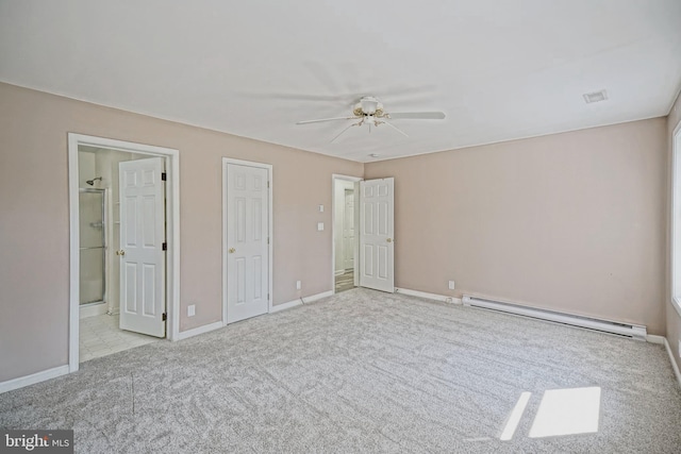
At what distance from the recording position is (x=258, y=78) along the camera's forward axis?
248cm

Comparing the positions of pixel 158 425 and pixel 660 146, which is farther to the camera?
pixel 660 146

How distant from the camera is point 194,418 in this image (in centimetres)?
220

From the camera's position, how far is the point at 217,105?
310cm

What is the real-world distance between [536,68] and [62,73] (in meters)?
3.49

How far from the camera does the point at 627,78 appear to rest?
2.49 m

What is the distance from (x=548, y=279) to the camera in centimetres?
422

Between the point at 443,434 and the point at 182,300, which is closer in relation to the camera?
the point at 443,434

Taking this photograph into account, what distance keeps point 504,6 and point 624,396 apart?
113 inches

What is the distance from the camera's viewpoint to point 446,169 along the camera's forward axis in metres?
5.14

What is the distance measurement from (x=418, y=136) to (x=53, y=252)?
407 cm

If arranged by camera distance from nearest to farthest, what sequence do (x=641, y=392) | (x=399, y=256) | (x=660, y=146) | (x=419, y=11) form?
(x=419, y=11), (x=641, y=392), (x=660, y=146), (x=399, y=256)

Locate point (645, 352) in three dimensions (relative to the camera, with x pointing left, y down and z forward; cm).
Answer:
(-305, 126, 322)

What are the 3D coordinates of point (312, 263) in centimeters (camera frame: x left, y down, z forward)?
(46, 59, 528)

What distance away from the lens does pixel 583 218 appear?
394 cm

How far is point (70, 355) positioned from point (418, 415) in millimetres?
3000

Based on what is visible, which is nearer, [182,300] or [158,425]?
[158,425]

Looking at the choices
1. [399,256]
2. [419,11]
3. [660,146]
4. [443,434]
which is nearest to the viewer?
[419,11]

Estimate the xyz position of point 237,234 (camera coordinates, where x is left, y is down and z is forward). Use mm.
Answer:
(1352, 98, 4234)

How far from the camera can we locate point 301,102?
2965 millimetres

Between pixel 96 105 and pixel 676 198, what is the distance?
549cm

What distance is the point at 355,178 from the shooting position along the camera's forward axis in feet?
20.0

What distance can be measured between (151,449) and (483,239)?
14.7ft
